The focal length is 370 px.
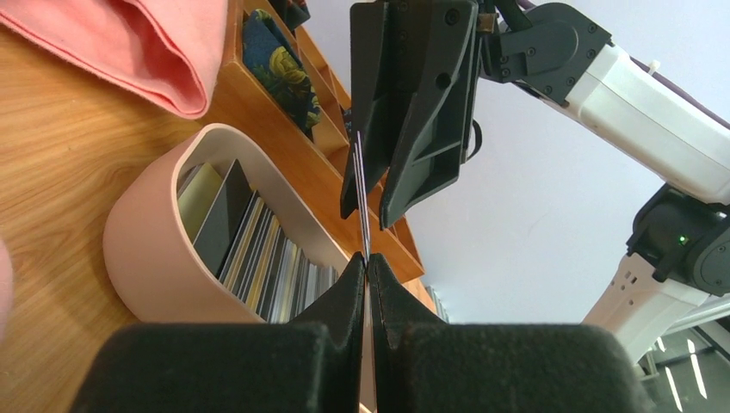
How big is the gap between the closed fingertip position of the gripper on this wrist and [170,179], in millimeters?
78

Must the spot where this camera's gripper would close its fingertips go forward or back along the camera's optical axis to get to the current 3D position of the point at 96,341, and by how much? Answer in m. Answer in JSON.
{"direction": "back", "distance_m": 0.024}

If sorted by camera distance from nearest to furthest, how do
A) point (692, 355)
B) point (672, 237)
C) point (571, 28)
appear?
point (571, 28)
point (672, 237)
point (692, 355)

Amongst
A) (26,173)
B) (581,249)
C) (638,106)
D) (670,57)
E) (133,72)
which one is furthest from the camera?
(581,249)

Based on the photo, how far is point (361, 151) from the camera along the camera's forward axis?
0.194 m

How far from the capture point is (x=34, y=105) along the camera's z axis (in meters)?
0.143

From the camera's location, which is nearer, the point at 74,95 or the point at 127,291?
the point at 127,291

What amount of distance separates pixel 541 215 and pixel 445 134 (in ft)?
1.750

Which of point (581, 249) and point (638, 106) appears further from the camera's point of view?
point (581, 249)

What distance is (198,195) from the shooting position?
7.04 inches

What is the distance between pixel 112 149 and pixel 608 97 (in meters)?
0.335

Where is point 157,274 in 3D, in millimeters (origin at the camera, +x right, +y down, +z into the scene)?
(-74, 22, 127)

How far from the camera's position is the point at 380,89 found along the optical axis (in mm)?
208

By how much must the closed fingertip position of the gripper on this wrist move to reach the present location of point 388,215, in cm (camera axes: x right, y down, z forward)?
(0.9, -1.6, 3.4)

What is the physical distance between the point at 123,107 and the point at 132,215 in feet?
0.278

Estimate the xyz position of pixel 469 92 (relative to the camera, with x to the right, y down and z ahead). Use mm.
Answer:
(58, -69, 219)

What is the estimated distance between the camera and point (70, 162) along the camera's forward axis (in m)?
0.145

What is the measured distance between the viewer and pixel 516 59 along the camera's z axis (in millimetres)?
271

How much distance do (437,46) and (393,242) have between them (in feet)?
0.785

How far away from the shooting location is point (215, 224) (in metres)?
0.162

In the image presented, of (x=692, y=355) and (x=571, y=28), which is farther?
(x=692, y=355)

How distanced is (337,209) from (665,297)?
1.087 ft

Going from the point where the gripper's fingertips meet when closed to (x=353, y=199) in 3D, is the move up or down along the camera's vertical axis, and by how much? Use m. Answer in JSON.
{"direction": "up", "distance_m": 0.024}

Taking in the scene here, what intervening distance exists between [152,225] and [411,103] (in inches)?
5.19

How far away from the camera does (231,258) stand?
0.167 metres

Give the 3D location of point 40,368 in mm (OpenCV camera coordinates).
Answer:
(-97, 47, 108)

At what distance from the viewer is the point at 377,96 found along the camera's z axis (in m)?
0.205
